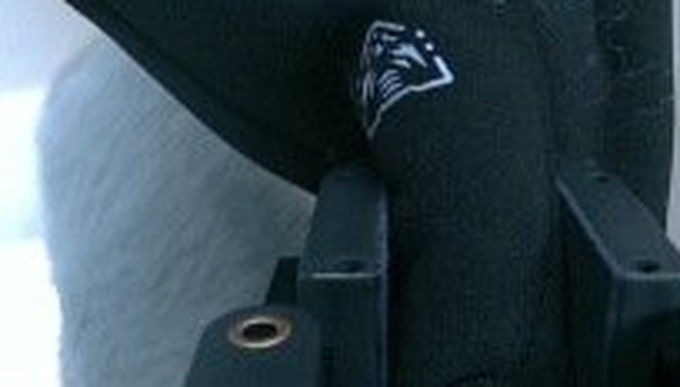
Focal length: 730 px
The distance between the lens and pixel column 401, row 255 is 0.094 metres.
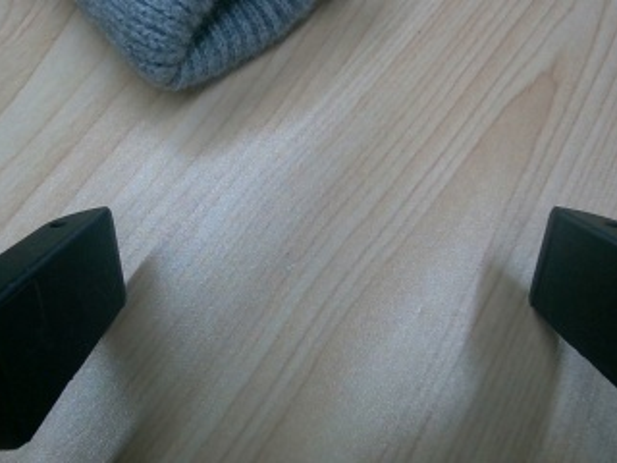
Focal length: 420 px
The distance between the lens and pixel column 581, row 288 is 0.074 metres.
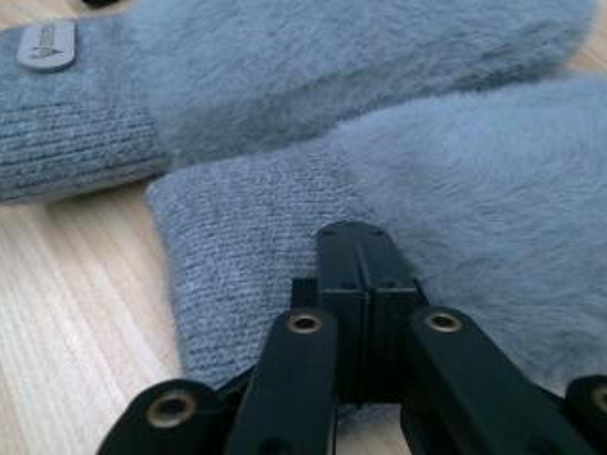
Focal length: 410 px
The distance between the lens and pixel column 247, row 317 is 0.094 metres.
